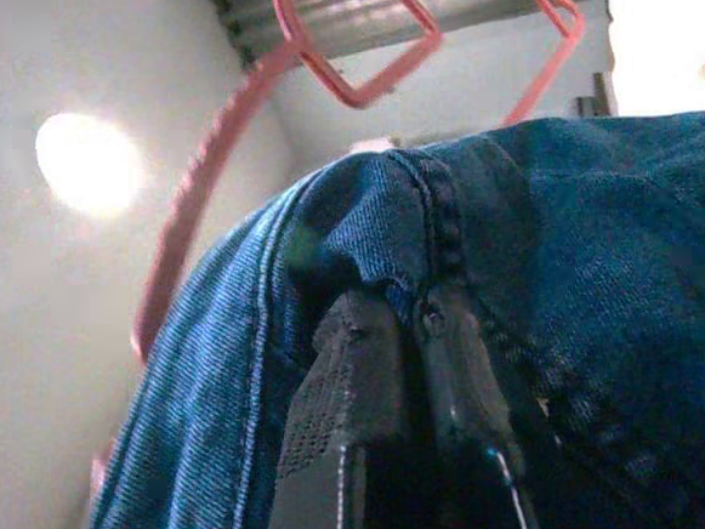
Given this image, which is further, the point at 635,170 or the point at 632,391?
the point at 635,170

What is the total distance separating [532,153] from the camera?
13.0cm

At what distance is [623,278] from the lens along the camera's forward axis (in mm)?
96

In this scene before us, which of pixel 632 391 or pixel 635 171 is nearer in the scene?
pixel 632 391

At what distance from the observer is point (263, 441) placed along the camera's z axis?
0.082 m

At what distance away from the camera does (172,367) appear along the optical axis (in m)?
0.096

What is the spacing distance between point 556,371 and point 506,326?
0.012 metres

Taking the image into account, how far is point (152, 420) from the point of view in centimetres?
9.0

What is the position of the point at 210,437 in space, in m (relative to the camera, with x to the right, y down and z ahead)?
(-0.024, 0.029, 0.084)

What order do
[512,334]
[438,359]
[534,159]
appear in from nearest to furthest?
[438,359]
[512,334]
[534,159]

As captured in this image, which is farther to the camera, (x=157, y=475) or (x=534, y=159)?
(x=534, y=159)

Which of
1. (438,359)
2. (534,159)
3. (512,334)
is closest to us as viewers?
(438,359)

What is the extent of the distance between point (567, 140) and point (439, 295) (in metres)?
0.071

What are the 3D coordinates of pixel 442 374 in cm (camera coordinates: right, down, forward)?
(1.2, 1.5, 6.7)

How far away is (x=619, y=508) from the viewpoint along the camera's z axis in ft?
0.251

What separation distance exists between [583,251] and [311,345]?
61 mm

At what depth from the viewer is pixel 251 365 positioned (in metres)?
0.088

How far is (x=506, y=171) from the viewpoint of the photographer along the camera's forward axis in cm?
12.0

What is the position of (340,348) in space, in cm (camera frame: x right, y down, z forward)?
(-0.2, 1.2, 7.1)

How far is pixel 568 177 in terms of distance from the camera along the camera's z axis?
0.117 metres

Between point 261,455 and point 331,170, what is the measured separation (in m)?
0.057

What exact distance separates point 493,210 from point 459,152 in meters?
0.018
